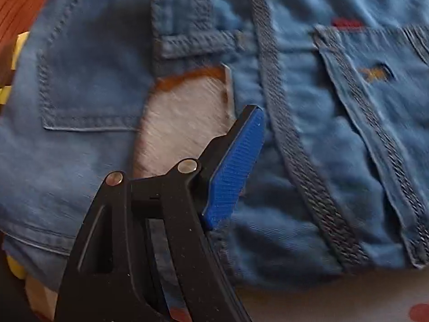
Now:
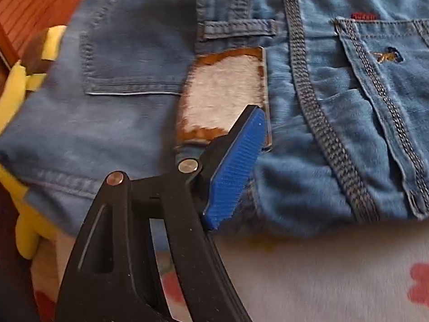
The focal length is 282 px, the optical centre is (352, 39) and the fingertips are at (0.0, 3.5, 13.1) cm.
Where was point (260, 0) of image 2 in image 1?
[224, 8]
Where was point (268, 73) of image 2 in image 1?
[234, 98]
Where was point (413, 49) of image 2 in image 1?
[406, 63]
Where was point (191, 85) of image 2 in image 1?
[148, 119]
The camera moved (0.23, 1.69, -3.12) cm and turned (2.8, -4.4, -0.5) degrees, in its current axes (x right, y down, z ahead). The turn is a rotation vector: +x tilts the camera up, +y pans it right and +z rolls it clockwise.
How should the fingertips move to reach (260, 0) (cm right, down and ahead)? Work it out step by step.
Match in image 1: (224, 8)
Lens distortion: large, but it has little effect on this depth
Without the rotation = (224, 8) rotated by (-2.8, 4.4, 0.5) degrees = (250, 22)
Disparity in y = 22 − 0 = 22 px
Pixels from centre = 22 − 39 = -17 px
Depth = (focal length × move down − pixels from centre × move ahead) ÷ disparity = (282 × 1.69 − (-17) × (-3.12)) ÷ 22 = (476.58 − 53.04) ÷ 22 = 423.54 ÷ 22 = 19.3 cm
Right of the camera ≈ -6.6 cm
Down from the camera ≈ -2.8 cm
From the fingertips = (right, down, depth) − fingertips = (-6.6, -2.8, 19.3) − (0.0, 3.5, 13.1) = (-6.6, -6.3, 6.2) cm
Between the fingers? no
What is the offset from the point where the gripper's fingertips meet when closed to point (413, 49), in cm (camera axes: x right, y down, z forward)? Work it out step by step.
Match in image 1: (406, 63)
Lens distortion: small
Without the rotation = (406, 63) rotated by (-2.8, 4.4, 0.5) degrees = (429, 78)
Disparity in y = 78 − 49 = 29 px
Pixels from centre = 78 − 39 = 39 px
Depth = (focal length × move down − pixels from centre × move ahead) ÷ disparity = (282 × 1.69 − 39 × (-3.12)) ÷ 29 = (476.58 − (-121.68)) ÷ 29 = 598.26 ÷ 29 = 20.6 cm
Right of the camera = (x − centre x) × depth ÷ focal length = (413 − 352) × 20.6 ÷ 282 = 4.5 cm
Down from the camera = (y − centre y) × depth ÷ focal length = (49 − 39) × 20.6 ÷ 282 = 0.7 cm
From the fingertips = (right, down, depth) − fingertips = (4.5, 0.7, 20.6) − (0.0, 3.5, 13.1) = (4.5, -2.8, 7.5) cm
Between the fingers? no
